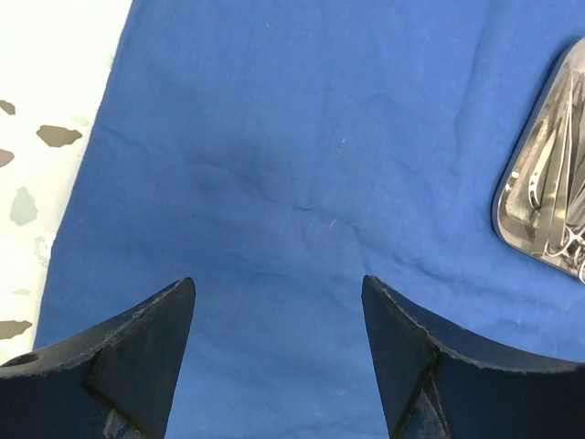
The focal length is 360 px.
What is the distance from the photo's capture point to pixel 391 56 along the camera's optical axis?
220 millimetres

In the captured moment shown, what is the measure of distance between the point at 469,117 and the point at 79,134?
240 millimetres

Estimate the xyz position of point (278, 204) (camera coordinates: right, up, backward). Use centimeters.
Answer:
(-1.2, 1.1, -21.8)

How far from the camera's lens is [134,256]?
7.87 inches

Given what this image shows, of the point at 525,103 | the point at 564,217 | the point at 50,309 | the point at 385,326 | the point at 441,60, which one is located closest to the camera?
the point at 385,326

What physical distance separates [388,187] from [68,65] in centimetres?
19.2

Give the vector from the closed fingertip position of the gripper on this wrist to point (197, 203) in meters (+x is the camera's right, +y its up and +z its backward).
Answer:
(-0.049, 0.035, -0.056)

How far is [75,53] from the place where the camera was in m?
0.172

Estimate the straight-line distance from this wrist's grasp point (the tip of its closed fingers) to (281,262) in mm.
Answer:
78

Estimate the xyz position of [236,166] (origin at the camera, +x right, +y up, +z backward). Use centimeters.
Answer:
(-3.6, 3.2, -20.6)

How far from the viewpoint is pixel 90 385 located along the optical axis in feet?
0.233

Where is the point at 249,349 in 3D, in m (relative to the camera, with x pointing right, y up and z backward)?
(-0.032, -0.084, -0.233)

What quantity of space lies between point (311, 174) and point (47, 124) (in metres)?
0.141

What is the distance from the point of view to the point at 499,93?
0.811 feet

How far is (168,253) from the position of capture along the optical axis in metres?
0.205

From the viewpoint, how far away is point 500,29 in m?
0.237

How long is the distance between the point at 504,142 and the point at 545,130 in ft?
0.118

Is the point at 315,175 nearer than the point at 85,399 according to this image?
No

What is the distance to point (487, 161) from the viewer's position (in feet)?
0.841

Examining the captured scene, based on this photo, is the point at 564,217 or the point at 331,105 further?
the point at 564,217

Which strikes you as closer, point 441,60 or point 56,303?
point 56,303

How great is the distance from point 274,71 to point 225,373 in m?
0.190

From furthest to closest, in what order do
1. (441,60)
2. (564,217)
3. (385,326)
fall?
1. (564,217)
2. (441,60)
3. (385,326)

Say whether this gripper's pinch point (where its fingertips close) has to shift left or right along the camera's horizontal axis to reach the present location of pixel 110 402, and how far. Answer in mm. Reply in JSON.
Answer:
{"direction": "left", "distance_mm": 34}

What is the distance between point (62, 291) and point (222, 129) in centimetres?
12.5

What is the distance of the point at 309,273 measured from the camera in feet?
0.768

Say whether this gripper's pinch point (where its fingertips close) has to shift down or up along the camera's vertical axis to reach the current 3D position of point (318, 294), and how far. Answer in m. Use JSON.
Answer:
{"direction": "down", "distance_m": 0.024}
